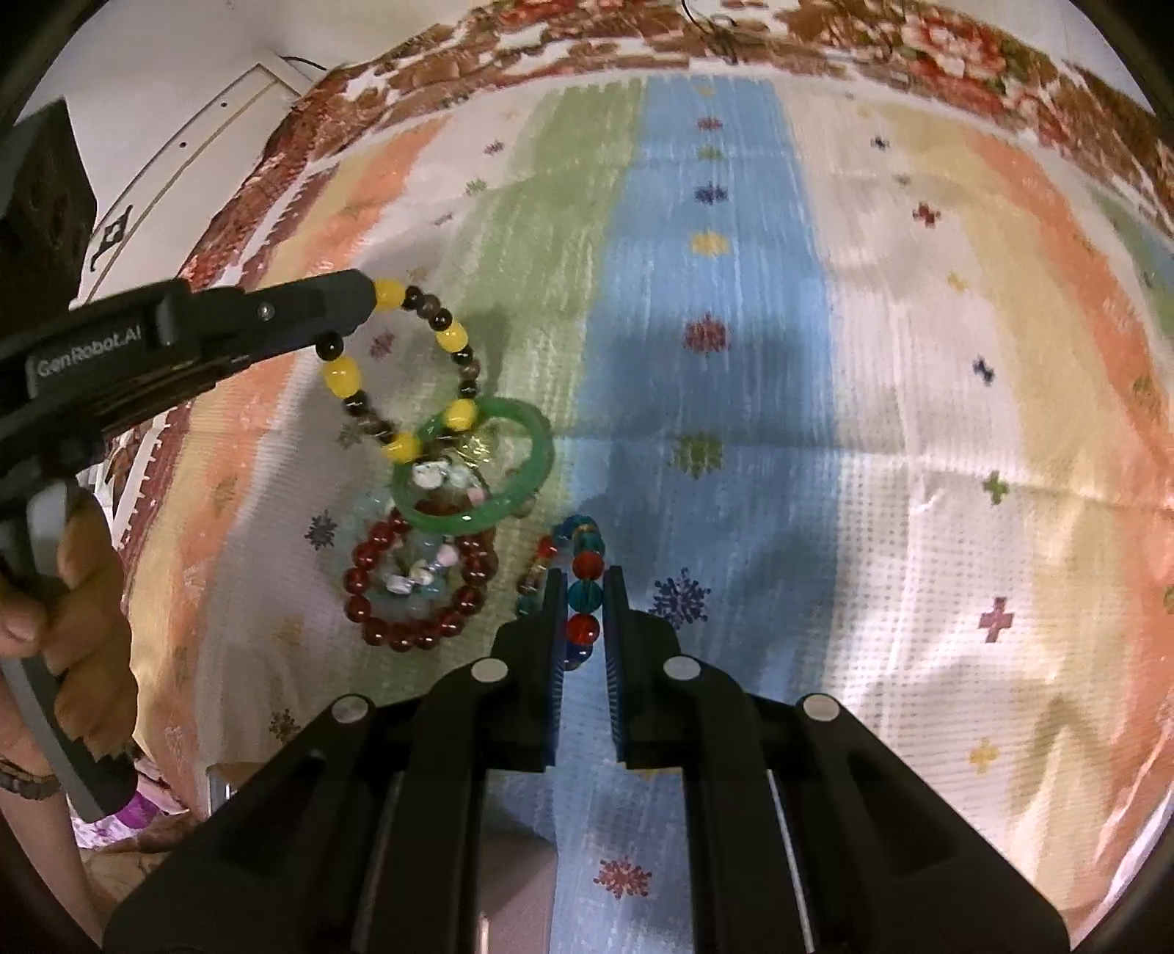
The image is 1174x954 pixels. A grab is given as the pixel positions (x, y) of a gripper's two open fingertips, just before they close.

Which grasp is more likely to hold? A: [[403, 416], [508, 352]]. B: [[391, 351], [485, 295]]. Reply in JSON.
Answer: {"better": "B", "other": "misses"}

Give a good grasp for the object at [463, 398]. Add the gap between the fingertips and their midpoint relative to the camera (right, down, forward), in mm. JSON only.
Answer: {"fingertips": [[402, 321], [411, 362]], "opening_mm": 24, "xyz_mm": [-68, -51, 156]}

